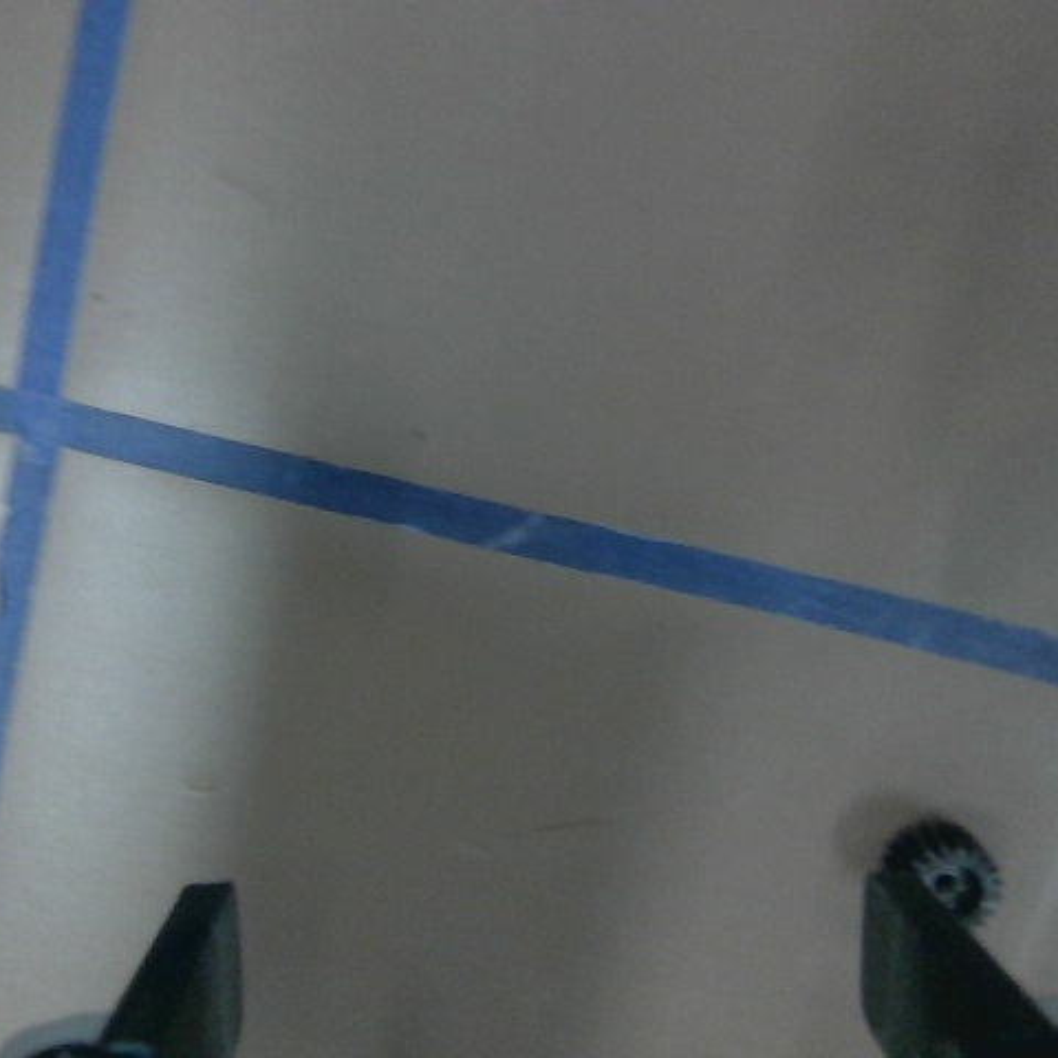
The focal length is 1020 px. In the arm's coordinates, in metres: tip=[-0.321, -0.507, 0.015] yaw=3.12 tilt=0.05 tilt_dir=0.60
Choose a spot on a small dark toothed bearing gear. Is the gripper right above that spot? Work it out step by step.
Small dark toothed bearing gear: pixel (935, 849)
Going straight down, the gripper lands at: (536, 770)
Gap right in the picture ~ 0.081 m
Gap up in the picture ~ -0.016 m
Picture right, in the arm's axes = (cos(yaw), sin(yaw)) = (cos(3.12), sin(3.12)) = (-1.000, 0.022)
Picture up, in the arm's axes = (-sin(yaw), cos(yaw)) = (-0.022, -1.000)
Move = gap right * picture right + gap up * picture up = 0.081 * (-1.000, 0.022) + (-0.016) * (-0.022, -1.000) = (-0.081, 0.018) m
Target = tip + move = (-0.321, -0.507) + (-0.081, 0.018) = (-0.402, -0.489) m
Length of the move = sqrt((-0.081)**2 + 0.018**2) = 0.083 m
Lined up (within 0.02 m)? 0.083 >= 0.02, so no
